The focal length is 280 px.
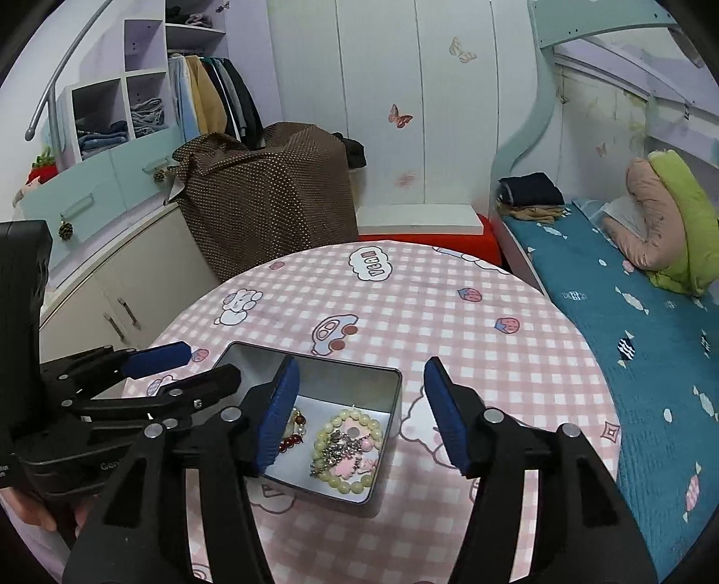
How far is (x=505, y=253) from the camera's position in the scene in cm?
116.8

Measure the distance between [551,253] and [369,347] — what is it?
0.96m

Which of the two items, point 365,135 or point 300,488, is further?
point 365,135

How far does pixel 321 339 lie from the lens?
0.985 ft

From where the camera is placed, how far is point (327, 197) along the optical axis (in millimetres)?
968

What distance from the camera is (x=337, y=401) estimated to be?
0.23 meters

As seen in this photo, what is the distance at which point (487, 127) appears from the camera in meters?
1.12

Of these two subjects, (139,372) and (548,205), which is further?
(548,205)

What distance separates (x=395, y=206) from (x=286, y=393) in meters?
1.47

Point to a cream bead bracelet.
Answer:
(360,485)

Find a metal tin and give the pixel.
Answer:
(391, 395)

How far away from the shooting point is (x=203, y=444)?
2.37 inches

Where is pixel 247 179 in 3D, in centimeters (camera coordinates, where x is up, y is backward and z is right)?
(34.0, -73.9, -33.7)

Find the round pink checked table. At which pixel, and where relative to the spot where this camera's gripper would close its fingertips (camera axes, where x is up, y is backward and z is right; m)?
(450, 306), offset (0.020, -0.189, 0.107)

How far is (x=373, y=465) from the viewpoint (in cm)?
17.9

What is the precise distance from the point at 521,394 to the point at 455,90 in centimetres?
141.4

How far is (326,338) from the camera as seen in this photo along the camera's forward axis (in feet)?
0.99

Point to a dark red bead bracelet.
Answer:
(290, 443)

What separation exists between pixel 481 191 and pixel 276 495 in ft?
5.11

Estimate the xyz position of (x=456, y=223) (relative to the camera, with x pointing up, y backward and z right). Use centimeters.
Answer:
(32.4, -122.1, 45.6)

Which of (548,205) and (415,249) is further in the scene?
(548,205)

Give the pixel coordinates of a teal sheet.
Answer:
(629, 342)

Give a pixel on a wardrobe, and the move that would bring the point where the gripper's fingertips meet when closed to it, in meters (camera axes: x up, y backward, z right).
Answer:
(405, 90), offset (1.036, -0.965, 0.226)
